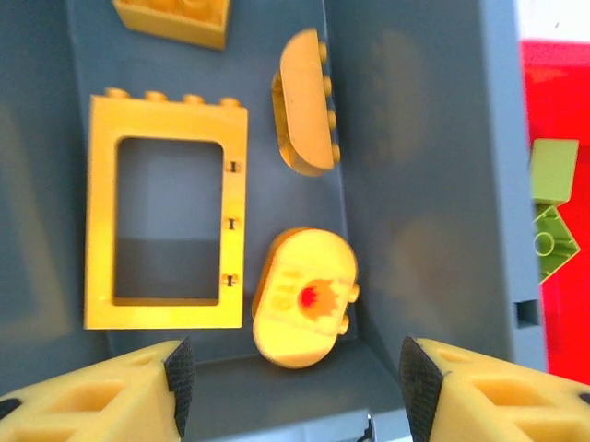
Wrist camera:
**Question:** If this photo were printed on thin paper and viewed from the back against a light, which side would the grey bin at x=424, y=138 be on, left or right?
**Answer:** Left.

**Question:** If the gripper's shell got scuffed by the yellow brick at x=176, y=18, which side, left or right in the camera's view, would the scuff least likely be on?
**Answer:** Right.

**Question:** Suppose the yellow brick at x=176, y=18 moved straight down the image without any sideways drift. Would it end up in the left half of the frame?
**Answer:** Yes.

